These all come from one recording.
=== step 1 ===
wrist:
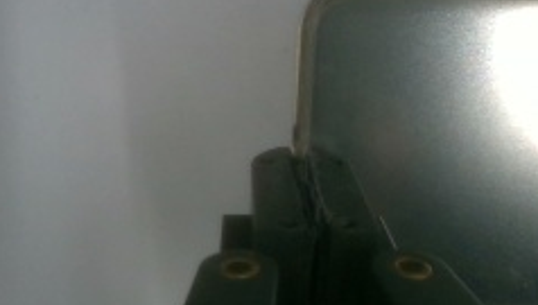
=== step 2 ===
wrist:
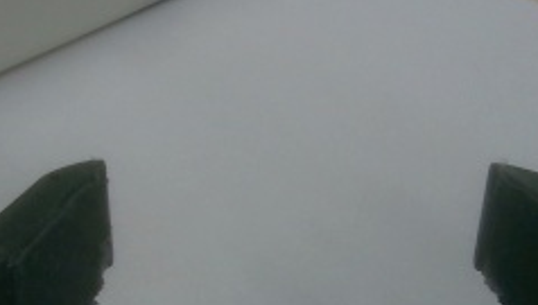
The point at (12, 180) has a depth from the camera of 27.0 cm.
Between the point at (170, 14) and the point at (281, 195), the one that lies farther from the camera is the point at (170, 14).
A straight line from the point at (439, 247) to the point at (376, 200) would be 3.8 cm long.
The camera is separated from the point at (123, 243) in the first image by 17.1 cm.
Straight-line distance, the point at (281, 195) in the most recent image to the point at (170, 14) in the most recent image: 20.2 cm.
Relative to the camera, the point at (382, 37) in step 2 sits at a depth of 34.7 cm.
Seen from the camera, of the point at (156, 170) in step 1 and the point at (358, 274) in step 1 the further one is the point at (156, 170) in step 1.
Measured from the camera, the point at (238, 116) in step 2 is 29.8 cm away.
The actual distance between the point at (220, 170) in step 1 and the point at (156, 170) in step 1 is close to 2.4 cm.
